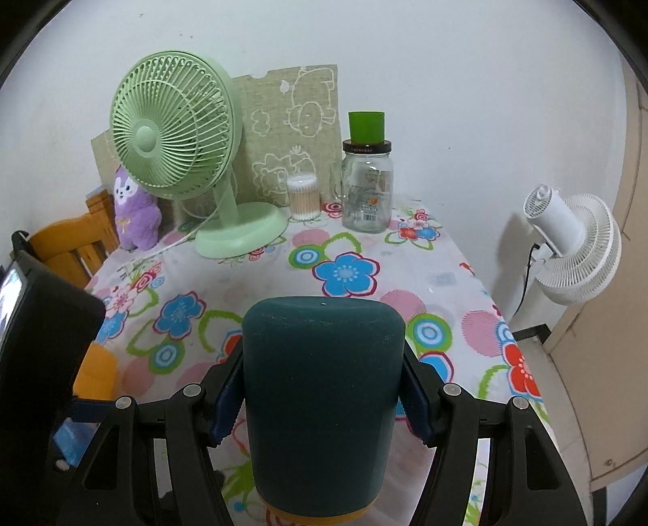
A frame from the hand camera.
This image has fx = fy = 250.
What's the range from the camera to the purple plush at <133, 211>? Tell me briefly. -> About 388 millimeters.
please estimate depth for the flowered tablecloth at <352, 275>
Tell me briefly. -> Depth: 315 millimeters.
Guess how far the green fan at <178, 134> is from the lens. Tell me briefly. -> About 213 millimeters from the camera.
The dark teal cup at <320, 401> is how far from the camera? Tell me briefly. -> Around 78 millimeters.
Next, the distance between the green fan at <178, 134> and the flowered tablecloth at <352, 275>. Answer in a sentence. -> I get 276 millimeters.
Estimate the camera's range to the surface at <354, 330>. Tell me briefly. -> 79 millimeters or so.
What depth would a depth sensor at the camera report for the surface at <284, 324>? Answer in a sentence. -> The camera is 81 millimeters from the surface at <284, 324>.
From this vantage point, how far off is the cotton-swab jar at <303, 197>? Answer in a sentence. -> That's 420 millimeters.
